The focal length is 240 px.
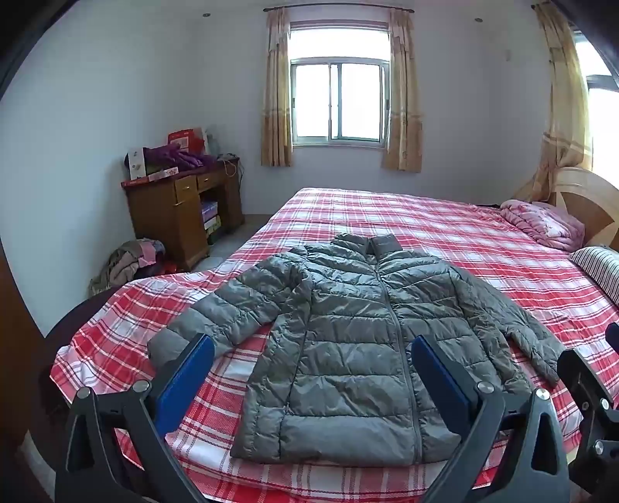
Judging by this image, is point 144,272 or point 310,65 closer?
point 144,272

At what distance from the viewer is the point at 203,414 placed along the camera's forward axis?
0.911 ft

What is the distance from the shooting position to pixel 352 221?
996mm

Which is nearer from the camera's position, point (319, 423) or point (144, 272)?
point (319, 423)

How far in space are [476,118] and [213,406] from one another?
288.3cm

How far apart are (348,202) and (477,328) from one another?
1.01m

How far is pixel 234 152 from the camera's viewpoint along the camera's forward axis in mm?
2270

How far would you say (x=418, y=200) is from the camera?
1402 millimetres

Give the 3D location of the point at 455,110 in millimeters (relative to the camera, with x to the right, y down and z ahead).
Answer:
(1447, -1569, 1681)

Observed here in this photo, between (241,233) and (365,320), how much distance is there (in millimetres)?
2137

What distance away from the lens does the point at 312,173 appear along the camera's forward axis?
230.0cm

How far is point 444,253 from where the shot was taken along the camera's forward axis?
72.9 centimetres

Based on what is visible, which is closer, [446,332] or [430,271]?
[446,332]

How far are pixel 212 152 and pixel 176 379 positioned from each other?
8.707 ft

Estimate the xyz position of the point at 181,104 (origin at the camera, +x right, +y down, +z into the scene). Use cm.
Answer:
(-136.8, -170.0, 178.2)

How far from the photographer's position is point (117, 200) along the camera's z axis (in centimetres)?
134.5

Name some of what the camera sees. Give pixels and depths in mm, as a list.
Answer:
- plaid bed (444, 231): 912 mm

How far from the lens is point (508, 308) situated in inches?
17.15
